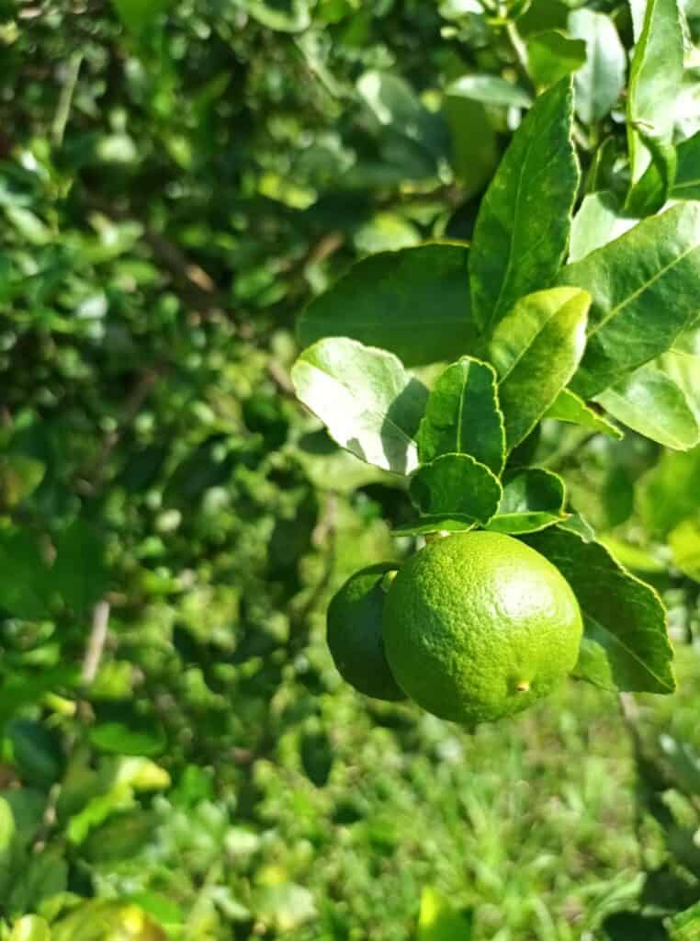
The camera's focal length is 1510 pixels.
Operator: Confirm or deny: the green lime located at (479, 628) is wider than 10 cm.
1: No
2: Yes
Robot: 1
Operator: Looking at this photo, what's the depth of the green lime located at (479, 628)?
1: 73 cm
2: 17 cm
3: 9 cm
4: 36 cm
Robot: 4
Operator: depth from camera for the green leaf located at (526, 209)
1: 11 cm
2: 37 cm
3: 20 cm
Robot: 2
